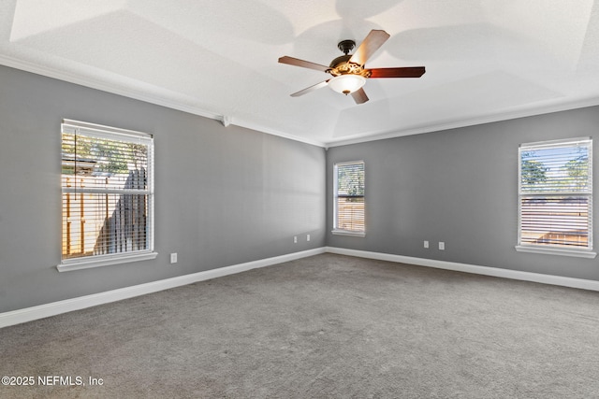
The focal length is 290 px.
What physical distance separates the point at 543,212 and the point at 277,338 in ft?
13.8

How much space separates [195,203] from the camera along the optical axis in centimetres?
428

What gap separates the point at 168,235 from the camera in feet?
13.0

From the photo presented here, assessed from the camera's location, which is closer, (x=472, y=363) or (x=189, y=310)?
(x=472, y=363)

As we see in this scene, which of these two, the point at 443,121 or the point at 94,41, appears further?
the point at 443,121

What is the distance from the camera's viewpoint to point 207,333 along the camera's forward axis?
2607 millimetres

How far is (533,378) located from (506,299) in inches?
71.6

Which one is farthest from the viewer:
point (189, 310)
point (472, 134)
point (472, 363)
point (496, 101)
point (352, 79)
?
point (472, 134)

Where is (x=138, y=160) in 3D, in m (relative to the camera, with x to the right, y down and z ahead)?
(-2.04, -0.50, 3.74)

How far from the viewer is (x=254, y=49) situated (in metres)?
3.03

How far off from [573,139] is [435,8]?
10.4 ft

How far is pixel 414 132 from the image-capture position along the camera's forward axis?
17.9ft

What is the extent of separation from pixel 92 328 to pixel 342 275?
3232 mm

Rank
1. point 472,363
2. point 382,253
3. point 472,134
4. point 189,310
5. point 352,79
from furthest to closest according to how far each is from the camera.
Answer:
point 382,253
point 472,134
point 189,310
point 352,79
point 472,363

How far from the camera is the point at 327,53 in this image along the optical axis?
310cm

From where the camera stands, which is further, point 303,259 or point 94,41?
point 303,259

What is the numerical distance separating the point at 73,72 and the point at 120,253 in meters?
2.05

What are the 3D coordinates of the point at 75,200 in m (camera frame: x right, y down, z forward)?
(-2.46, 0.01, 3.23)

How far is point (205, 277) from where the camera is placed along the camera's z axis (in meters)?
4.36

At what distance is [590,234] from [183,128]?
5.70 metres

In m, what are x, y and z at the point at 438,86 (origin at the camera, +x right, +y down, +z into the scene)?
(1.85, -1.51, 3.92)

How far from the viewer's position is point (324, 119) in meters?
5.24

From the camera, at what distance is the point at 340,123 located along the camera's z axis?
550cm
